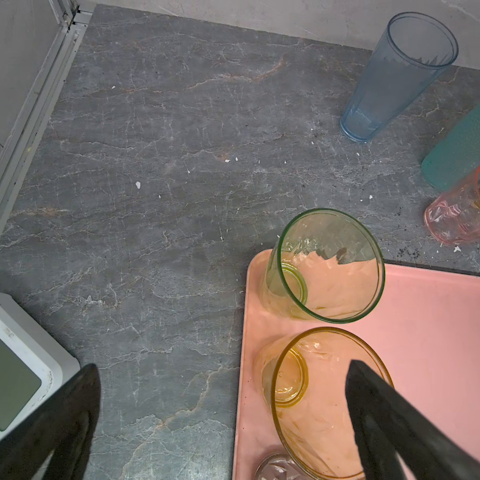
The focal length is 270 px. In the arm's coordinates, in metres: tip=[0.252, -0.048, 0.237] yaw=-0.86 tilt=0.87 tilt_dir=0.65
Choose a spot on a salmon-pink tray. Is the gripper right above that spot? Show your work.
Salmon-pink tray: pixel (455, 332)
Where the gripper would land: (207, 361)
Gap right in the image ~ 0.309 m
Gap up in the image ~ 0.027 m
Image right, in the arm's axes = (cos(yaw), sin(yaw)) = (cos(-0.86), sin(-0.86)) = (0.652, -0.758)
Image up, in the arm's axes = (-sin(yaw), cos(yaw)) = (0.758, 0.652)
Move = gap right * image right + gap up * image up = 0.309 * (0.652, -0.758) + 0.027 * (0.758, 0.652) = (0.222, -0.217) m
Goal = tip + move = (0.252, -0.048) + (0.222, -0.217) = (0.474, -0.265) m
Distance to move = sqrt(0.222**2 + (-0.217)**2) = 0.310 m
Lined up (within 0.02 m)? 0.310 >= 0.02, so no
